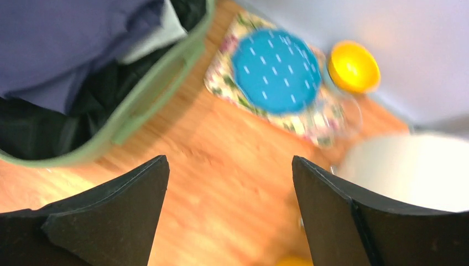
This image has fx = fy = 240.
Of the two sideways gaps around the black garment near (41, 133), is the gap to the left border the larger one? Answer: no
Nudging the black garment near (41, 133) so it sits further from the image's vertical centre line means moving it which way, right or left? Answer: left
Suppose a half-photo thumbnail must exclude the part of the navy garment near (64, 36). Which half, right or left, should it show? Answer: right
Should someone behind the camera, looking the same way, grab the navy garment near (64, 36) with their right or left hand if they want to reach across their body? Answer: right
